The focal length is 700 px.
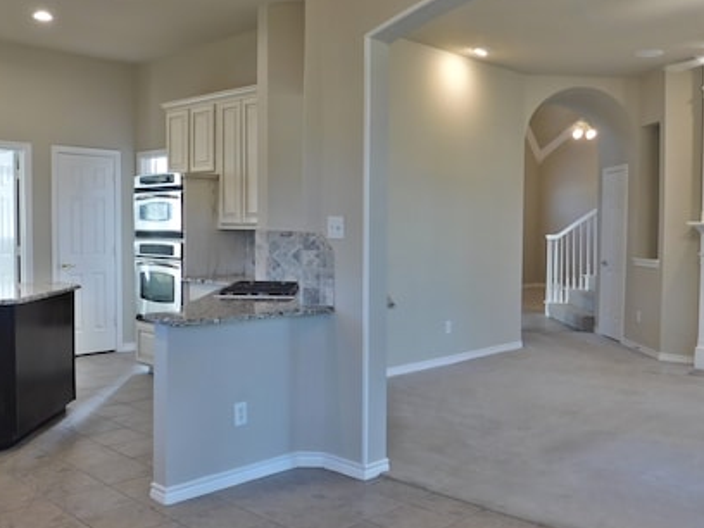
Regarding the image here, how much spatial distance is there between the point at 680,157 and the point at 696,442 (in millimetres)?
3467

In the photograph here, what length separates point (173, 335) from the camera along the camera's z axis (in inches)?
131

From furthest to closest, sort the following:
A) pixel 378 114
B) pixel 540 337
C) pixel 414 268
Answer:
1. pixel 540 337
2. pixel 414 268
3. pixel 378 114

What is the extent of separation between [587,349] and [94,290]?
5.22 m

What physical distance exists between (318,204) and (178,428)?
4.73 ft

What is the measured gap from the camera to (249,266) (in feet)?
20.4

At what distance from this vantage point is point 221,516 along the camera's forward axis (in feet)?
10.4

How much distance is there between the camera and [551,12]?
5.07 m

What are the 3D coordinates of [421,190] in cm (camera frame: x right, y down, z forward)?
(63, -66, 626)

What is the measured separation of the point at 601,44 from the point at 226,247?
145 inches

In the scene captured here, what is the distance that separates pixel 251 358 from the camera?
362 centimetres

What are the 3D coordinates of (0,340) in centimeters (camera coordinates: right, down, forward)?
(-204, 45, 410)

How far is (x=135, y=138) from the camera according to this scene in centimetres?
746

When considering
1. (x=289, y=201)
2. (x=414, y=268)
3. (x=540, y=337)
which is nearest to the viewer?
(x=289, y=201)

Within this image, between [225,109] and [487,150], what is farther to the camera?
[487,150]

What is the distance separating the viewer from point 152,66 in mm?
7250

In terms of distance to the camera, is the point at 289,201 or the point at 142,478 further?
the point at 289,201

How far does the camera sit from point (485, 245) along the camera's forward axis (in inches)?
276

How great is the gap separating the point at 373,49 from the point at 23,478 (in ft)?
9.50

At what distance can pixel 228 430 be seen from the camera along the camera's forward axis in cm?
355

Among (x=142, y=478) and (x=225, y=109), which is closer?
(x=142, y=478)

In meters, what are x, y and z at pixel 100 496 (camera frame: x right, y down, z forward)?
(-1.23, 1.14, 3.44)

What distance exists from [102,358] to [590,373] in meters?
4.71
